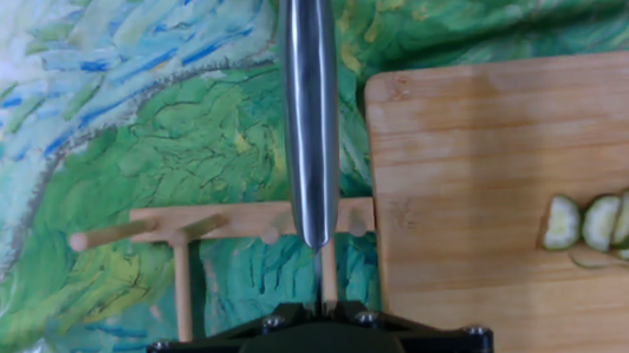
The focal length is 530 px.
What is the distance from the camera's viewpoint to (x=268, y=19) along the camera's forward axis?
13.83 inches

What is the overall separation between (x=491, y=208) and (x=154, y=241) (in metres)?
0.218

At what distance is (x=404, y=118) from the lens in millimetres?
337

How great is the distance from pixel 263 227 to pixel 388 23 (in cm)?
15.1

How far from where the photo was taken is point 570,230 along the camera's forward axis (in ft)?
1.075

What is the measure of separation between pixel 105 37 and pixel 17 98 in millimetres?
72

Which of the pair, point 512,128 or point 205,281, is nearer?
point 512,128

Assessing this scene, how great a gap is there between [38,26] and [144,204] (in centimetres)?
13.8

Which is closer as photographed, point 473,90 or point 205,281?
point 473,90

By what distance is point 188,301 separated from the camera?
0.353 m

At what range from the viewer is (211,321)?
1.177ft

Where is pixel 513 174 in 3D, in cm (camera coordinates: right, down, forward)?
(12.5, -0.1, 33.4)

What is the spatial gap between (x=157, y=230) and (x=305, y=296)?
0.105m

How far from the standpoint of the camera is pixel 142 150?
1.178 feet

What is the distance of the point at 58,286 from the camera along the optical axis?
0.362 metres

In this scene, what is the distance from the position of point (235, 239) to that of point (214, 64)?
0.117 metres

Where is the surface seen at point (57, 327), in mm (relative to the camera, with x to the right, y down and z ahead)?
(-171, 101, 362)

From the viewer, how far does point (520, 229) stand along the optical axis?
1.096 feet

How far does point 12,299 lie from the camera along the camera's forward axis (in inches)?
14.28

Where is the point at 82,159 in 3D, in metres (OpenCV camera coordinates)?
(-0.155, -0.011, 0.361)
